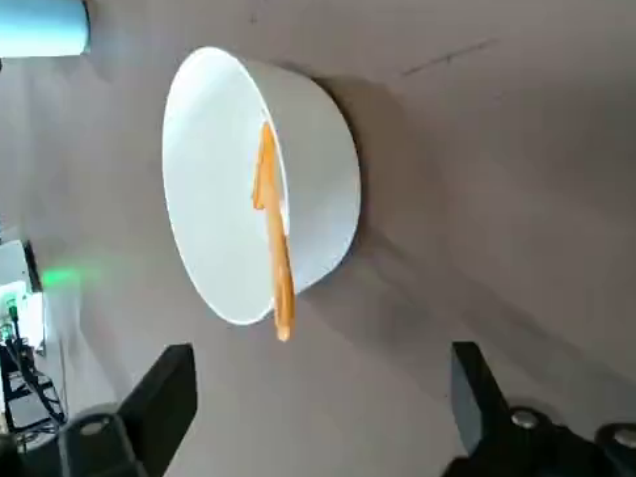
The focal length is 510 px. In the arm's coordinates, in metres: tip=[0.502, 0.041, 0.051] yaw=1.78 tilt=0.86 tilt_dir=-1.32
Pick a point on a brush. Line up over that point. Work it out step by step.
Brush: pixel (276, 237)
Spot straight below the gripper: (444, 303)
Gap right in the image ≈ -0.037 m
Gap up in the image ≈ 0.027 m
Image right, in the arm's axes = (cos(yaw), sin(yaw)) = (cos(1.78), sin(1.78)) = (-0.208, 0.978)
Image up, in the arm's axes = (-sin(yaw), cos(yaw)) = (-0.978, -0.208)
Move = gap right × image right + gap up × image up = -0.037 × (-0.208, 0.978) + 0.027 × (-0.978, -0.208) = (-0.019, -0.042) m
Target = tip + move = (0.502, 0.041) + (-0.019, -0.042) = (0.483, -0.001) m
Length of the move = √((-0.019)² + (-0.042)²) = 0.046 m
Lined up to begin with (within 0.02 m)? 0.046 ≥ 0.02, so no
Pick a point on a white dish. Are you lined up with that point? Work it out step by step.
White dish: pixel (215, 185)
Spot straight below the gripper: (444, 303)
Gap right in the image ≈ -0.128 m
Gap up in the image ≈ 0.033 m
Image right, in the arm's axes = (cos(yaw), sin(yaw)) = (cos(1.78), sin(1.78)) = (-0.208, 0.978)
Image up, in the arm's axes = (-sin(yaw), cos(yaw)) = (-0.978, -0.208)
Move = gap right × image right + gap up × image up = -0.128 × (-0.208, 0.978) + 0.033 × (-0.978, -0.208) = (-0.006, -0.132) m
Target = tip + move = (0.502, 0.041) + (-0.006, -0.132) = (0.496, -0.091) m
Length of the move = √((-0.006)² + (-0.132)²) = 0.132 m
Lined up (within 0.02 m)? 0.132 ≥ 0.02, so no
